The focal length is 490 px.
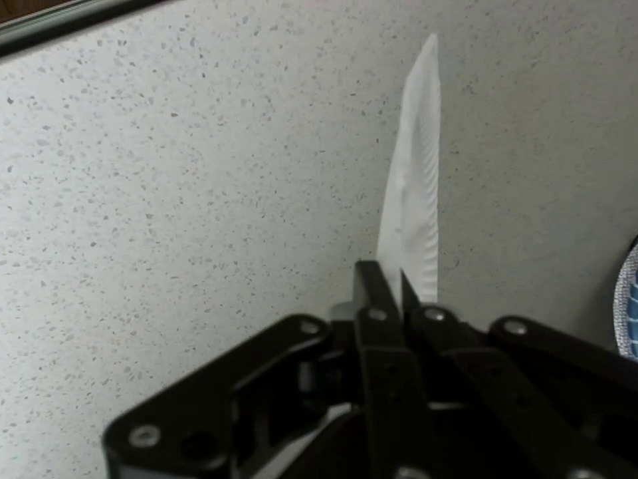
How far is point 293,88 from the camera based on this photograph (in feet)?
1.116

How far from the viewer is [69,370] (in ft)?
1.105

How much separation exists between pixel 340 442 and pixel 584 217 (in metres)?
0.585

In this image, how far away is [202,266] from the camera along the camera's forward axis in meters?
0.358

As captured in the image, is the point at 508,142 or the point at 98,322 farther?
the point at 508,142

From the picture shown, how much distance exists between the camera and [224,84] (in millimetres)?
315

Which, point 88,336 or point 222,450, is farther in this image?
point 88,336

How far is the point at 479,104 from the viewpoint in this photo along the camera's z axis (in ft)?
1.422

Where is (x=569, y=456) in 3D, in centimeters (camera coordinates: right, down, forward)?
(3.7, 3.2, 7.5)

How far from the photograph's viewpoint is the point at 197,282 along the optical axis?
14.17 inches

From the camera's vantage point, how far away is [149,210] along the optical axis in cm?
32.2

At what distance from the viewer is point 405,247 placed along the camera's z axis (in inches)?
6.57

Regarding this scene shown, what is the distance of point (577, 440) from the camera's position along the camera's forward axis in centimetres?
7.8

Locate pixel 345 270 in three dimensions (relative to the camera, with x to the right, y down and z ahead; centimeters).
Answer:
(2.2, 2.7, 42.8)

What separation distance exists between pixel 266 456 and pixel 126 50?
0.831 ft

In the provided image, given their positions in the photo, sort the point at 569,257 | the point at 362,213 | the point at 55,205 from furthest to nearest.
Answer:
1. the point at 569,257
2. the point at 362,213
3. the point at 55,205

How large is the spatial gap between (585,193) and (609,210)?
2.53 inches

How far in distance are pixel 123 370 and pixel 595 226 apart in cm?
54.8

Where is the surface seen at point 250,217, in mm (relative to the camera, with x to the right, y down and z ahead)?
(-51, -17, 362)

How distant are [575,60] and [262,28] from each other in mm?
318

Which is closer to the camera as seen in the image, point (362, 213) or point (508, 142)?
point (362, 213)

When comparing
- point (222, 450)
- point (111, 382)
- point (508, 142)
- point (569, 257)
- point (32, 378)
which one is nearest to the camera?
point (222, 450)

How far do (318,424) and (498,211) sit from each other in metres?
0.429
